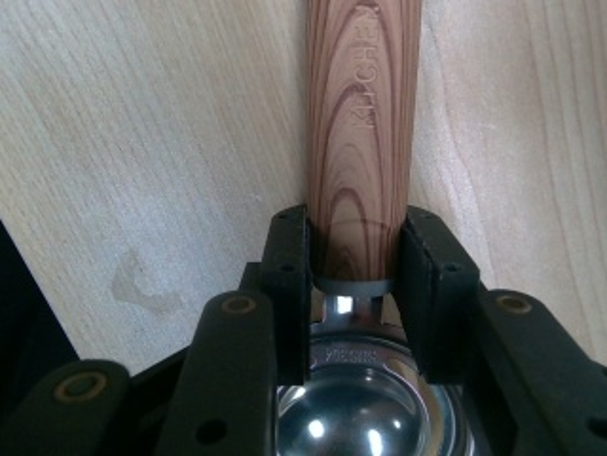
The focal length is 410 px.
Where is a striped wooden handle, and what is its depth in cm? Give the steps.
Position in the image: (365, 94)
Opposite edges: (310, 141), (410, 141)
Apparent size = 410 - 310 = 100 px
Actual size ≈ 1.9 cm
Distance = focal length · actual size / apparent size = 410 · 1.9 / 100 = 7.8 cm
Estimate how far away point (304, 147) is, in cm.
10.1
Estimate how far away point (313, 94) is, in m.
0.079
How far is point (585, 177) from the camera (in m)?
0.104
